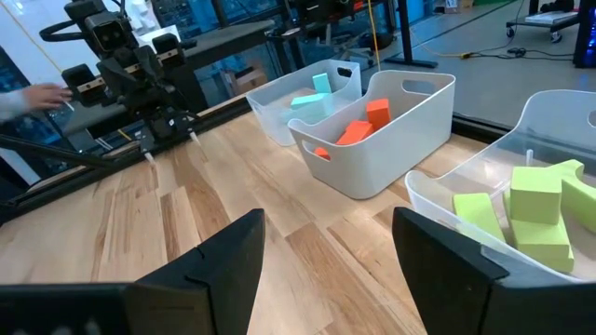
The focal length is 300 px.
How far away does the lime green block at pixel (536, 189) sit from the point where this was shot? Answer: 21.6cm.
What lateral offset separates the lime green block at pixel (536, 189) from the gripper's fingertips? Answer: Right by 15.8cm.
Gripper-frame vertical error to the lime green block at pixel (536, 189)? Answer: Down by 3.5cm.
